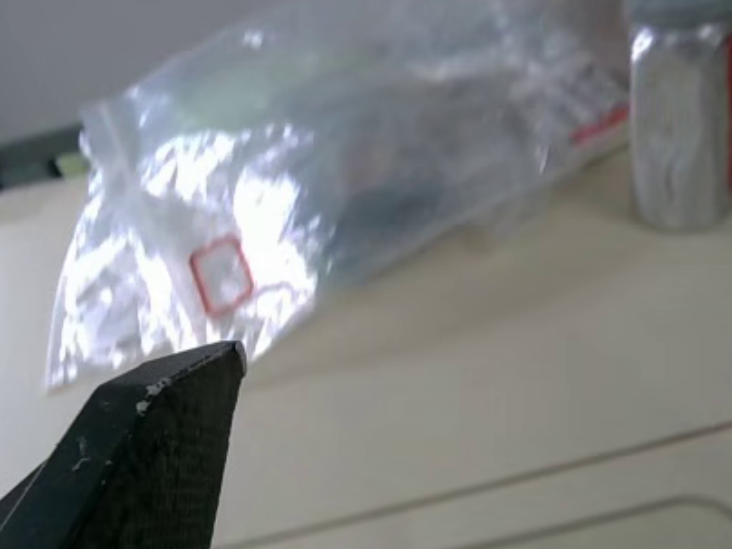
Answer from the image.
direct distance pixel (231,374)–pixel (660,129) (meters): 0.267
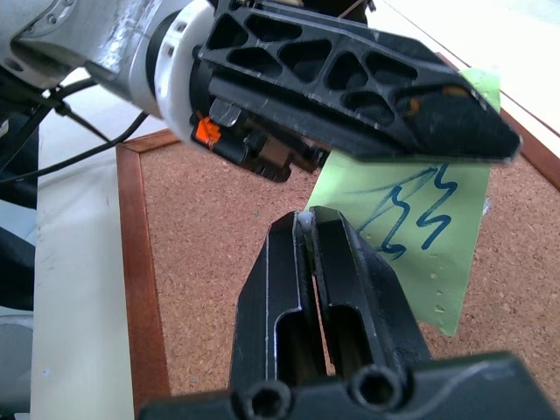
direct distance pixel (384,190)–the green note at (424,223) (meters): 0.014
